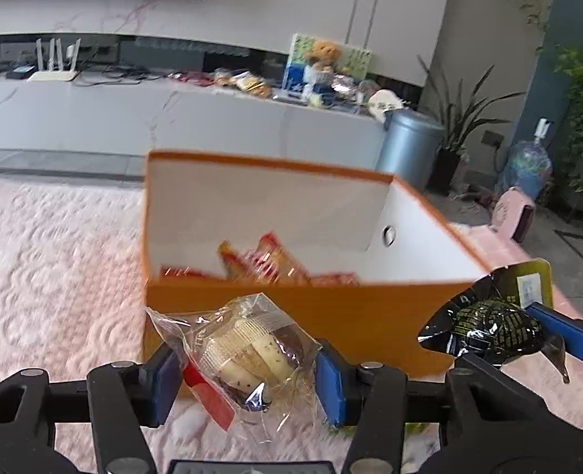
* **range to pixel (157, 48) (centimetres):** 162
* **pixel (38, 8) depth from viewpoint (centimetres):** 134
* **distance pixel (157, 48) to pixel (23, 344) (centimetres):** 166
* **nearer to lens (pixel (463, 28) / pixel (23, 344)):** pixel (23, 344)
